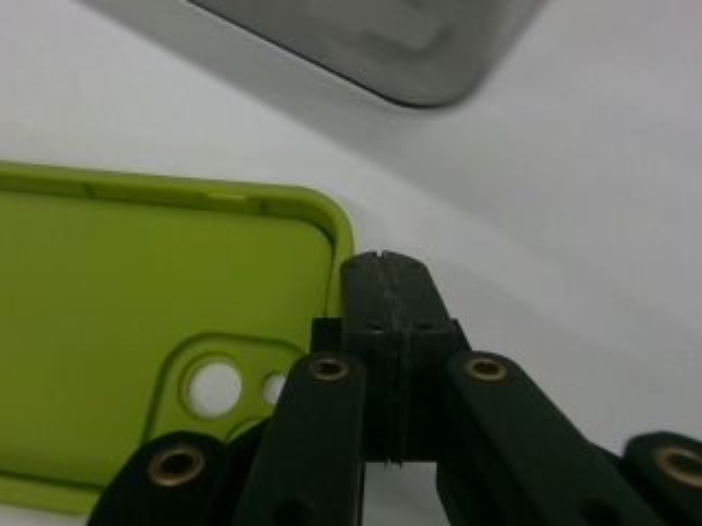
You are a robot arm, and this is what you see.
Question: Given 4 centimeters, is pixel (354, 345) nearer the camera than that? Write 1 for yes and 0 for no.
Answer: 0

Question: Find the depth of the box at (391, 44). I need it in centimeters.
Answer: 14.8 centimeters

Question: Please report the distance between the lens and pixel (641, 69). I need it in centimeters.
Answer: 14.8 centimeters

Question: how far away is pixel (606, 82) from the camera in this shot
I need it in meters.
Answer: 0.146 meters

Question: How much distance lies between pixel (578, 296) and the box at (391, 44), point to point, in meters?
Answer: 0.092 meters

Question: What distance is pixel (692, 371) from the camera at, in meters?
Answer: 0.111 meters

